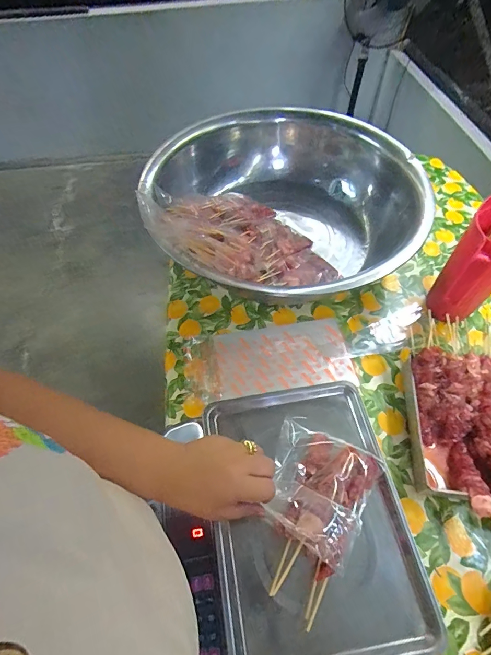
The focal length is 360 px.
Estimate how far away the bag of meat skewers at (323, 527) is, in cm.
44.9
